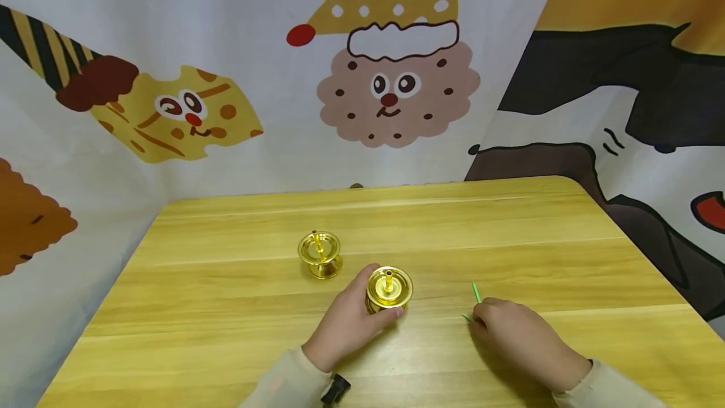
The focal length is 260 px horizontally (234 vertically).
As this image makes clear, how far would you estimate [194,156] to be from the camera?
53.4 centimetres

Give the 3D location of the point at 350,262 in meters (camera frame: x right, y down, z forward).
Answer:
(-0.020, 0.124, 0.517)

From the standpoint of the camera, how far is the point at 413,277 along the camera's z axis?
485mm

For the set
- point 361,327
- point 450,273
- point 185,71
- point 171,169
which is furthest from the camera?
point 171,169

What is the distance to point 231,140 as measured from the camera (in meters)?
0.507

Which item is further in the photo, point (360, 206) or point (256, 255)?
point (360, 206)

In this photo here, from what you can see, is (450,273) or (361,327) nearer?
(361,327)

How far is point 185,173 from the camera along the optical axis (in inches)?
22.41

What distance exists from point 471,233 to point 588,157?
34.3cm

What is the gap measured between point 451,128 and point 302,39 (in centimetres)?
31.0

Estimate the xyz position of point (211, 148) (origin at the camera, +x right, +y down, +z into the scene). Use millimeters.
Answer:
(-293, -122, 522)

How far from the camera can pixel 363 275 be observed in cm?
39.5

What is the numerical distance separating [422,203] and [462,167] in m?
0.138

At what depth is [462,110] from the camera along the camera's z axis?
1.568ft

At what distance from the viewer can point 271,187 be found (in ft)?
2.086

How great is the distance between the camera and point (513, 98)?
47.2 centimetres

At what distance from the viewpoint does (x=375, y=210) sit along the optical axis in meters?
0.601

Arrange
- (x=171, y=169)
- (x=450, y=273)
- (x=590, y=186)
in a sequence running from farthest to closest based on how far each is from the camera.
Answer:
(x=590, y=186)
(x=171, y=169)
(x=450, y=273)

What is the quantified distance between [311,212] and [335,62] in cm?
33.2

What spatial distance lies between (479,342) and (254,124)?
21.20 inches

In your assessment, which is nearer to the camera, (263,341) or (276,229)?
(263,341)

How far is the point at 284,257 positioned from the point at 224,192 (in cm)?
25.0

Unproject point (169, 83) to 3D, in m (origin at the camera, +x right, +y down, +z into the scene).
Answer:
(-0.292, -0.203, 0.404)
